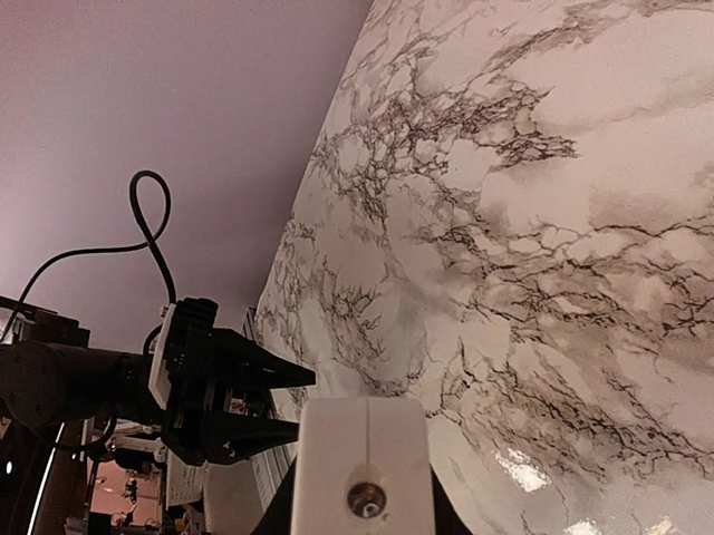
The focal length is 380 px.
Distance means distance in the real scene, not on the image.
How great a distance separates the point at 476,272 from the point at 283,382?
0.568ft

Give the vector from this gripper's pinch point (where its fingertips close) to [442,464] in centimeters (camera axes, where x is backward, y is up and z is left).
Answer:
(-12.0, -7.4, -5.7)

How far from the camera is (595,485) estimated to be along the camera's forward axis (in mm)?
126

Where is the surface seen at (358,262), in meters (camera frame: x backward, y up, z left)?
(-0.393, 0.002, -0.011)

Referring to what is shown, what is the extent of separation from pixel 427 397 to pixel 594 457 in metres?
0.127

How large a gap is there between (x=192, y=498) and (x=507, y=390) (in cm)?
108.2

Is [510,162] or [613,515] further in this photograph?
[510,162]

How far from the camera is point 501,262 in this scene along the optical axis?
0.722 feet

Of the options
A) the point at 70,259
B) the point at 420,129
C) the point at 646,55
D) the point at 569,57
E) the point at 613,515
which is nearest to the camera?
the point at 613,515

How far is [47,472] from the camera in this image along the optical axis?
2804 mm

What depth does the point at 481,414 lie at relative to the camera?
0.201 meters

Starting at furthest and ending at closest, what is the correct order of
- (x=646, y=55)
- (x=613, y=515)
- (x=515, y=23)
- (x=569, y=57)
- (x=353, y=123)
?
(x=353, y=123) → (x=515, y=23) → (x=569, y=57) → (x=646, y=55) → (x=613, y=515)

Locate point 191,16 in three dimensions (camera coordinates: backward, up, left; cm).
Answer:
(-57.5, 46.5, 29.4)

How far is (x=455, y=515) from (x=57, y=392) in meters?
0.232

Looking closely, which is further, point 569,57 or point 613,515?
point 569,57

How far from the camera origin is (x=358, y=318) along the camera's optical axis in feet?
1.189

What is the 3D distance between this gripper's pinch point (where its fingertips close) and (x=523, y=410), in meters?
0.123

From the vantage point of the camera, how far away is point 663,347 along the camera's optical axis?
11.9cm

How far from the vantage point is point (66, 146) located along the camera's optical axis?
0.565m

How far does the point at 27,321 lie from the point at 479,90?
0.432 meters

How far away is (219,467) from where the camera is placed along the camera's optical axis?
2.481ft

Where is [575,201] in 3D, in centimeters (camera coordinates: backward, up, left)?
(-17.9, 3.4, -12.1)

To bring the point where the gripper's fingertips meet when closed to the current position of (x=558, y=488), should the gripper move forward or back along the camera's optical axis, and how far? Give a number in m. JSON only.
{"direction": "forward", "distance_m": 0.047}

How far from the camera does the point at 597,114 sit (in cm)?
17.2

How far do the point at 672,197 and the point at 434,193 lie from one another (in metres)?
0.191

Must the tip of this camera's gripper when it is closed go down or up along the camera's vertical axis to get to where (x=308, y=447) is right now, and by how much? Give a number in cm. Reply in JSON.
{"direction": "up", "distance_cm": 1.9}

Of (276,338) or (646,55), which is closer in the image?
(646,55)
